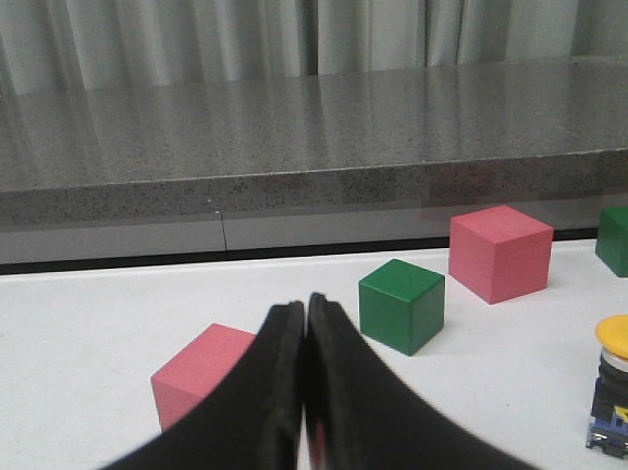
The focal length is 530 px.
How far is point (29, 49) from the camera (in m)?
1.115
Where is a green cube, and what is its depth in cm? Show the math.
Pixel: (402, 295)
Edge pixels: (359, 292), (443, 320)
Size in pixels = √((443 − 359)² + (320 − 292)²) = 89 px
Real size ≈ 7.1 cm
Depth = focal length × real size ÷ size in pixels = 530 × 7.1 ÷ 89 = 42.3 cm
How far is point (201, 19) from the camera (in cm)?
112.2
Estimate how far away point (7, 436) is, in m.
0.361
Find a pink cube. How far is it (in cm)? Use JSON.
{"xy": [501, 244], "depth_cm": 44.1}
